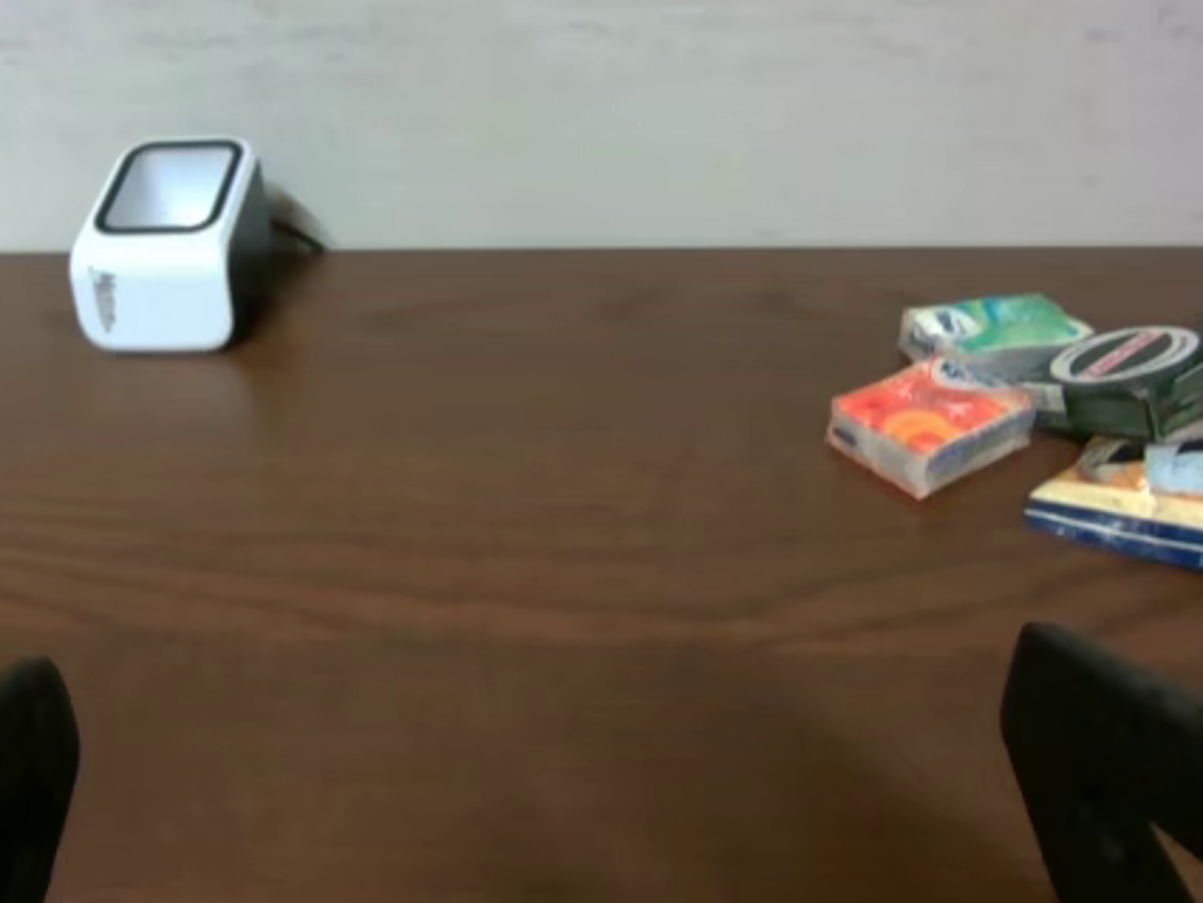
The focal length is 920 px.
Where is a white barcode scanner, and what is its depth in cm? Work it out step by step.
Position in the image: (174, 242)
Edge pixels: (75, 244), (270, 244)
Apparent size = 270 - 75 = 195 px
Real size ≈ 10.7 cm
Distance = focal length · real size / apparent size = 920 · 10.7 / 195 = 50.5 cm
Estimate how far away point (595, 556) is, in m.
0.359
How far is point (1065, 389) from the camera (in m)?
0.395
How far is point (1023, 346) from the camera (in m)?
0.431
